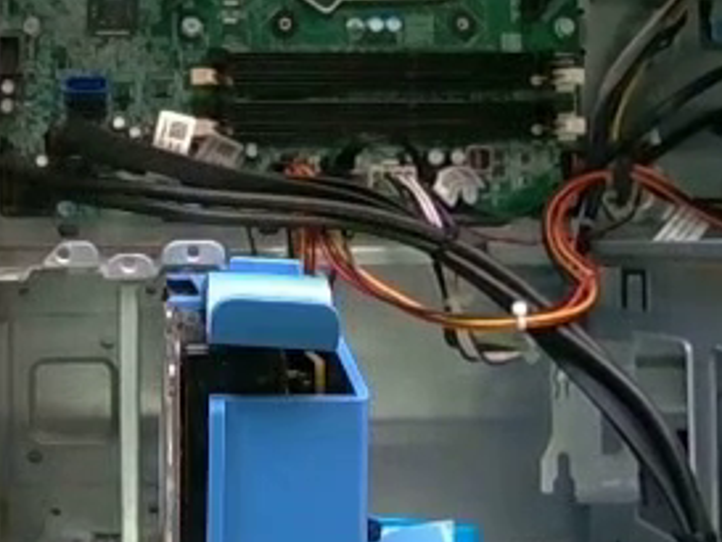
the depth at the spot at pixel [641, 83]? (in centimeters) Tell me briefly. The distance between the lens and the spot at pixel [641, 83] is 46.5 cm.
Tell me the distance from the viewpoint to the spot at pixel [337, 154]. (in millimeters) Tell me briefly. The z-distance from the camera to the spot at pixel [337, 154] is 422 mm.
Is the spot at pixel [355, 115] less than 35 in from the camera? yes
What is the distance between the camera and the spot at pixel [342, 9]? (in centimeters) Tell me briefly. The spot at pixel [342, 9] sits 43.5 cm from the camera.
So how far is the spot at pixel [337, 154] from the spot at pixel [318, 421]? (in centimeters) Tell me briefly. Between the spot at pixel [337, 154] and the spot at pixel [318, 421], the distance is 29.9 cm.
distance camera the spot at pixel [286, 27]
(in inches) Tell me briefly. The depth of the spot at pixel [286, 27] is 16.9 in.
